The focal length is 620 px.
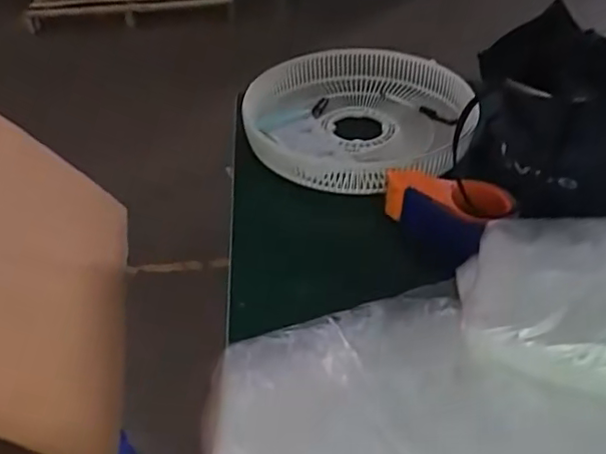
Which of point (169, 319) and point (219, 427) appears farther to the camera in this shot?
point (169, 319)

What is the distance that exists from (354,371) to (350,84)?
0.650 meters

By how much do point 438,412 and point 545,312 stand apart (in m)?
0.145

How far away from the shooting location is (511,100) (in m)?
0.755

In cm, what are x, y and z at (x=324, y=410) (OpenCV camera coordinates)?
(2.0, 17.3, 58.2)

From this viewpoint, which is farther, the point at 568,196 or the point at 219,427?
the point at 568,196

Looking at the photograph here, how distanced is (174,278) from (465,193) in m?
1.248

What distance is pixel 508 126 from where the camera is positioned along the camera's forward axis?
2.627ft

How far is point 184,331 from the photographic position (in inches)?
77.40

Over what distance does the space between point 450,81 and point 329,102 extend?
20.4 centimetres

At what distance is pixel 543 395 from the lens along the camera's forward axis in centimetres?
56.8

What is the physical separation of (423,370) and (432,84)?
1.985ft

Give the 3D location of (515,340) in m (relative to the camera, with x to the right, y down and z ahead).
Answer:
(0.203, 0.109, 0.591)

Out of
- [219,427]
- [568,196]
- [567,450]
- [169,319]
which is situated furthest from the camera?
[169,319]

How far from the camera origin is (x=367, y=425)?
0.563 meters

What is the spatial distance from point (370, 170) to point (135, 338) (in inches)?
54.28

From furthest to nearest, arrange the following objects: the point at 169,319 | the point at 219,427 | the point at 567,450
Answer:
the point at 169,319 > the point at 219,427 > the point at 567,450

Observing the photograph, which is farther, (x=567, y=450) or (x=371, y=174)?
(x=371, y=174)

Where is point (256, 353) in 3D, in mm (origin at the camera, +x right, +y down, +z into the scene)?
(-48, 132, 642)

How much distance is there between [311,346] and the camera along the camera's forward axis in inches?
25.05

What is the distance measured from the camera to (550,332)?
590 mm

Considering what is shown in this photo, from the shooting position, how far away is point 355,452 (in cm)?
54.5

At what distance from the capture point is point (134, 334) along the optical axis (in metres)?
1.977
